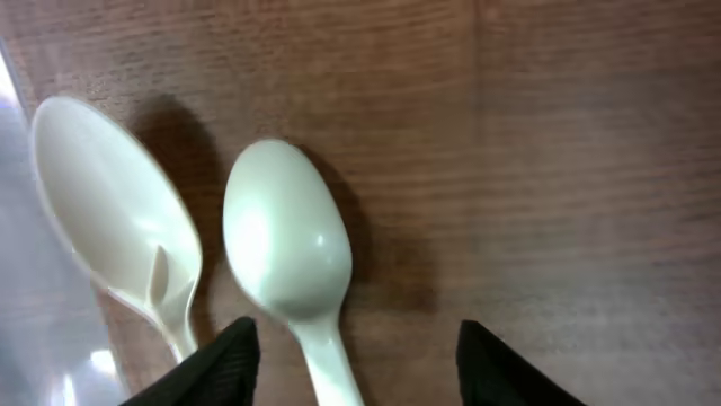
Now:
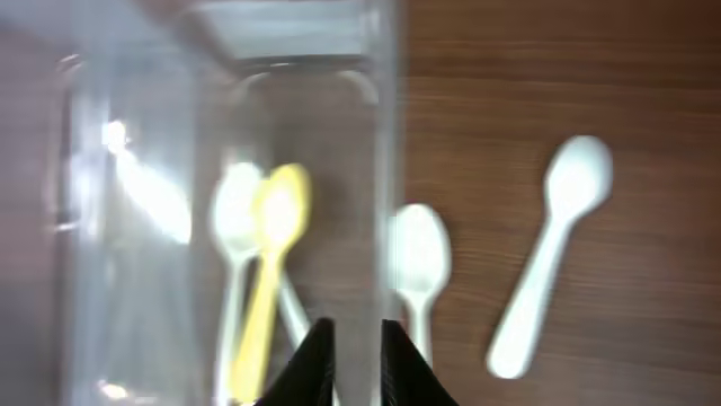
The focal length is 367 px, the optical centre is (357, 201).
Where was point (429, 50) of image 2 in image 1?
out of view
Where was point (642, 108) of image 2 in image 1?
out of view
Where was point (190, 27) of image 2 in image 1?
out of view
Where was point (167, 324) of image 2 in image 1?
out of view
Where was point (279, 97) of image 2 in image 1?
out of view
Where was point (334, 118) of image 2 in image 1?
out of view
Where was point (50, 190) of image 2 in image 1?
out of view
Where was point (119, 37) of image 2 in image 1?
out of view
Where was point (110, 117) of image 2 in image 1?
out of view
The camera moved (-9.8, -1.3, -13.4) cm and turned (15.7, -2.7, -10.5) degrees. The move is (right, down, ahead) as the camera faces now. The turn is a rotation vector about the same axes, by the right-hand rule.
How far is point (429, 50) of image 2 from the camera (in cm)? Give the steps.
Same point in image 1: out of view, so can't triangulate
Estimated depth ~ 24.6 cm
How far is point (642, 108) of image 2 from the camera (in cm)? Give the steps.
Same point in image 1: out of view, so can't triangulate
Estimated depth ~ 22.8 cm
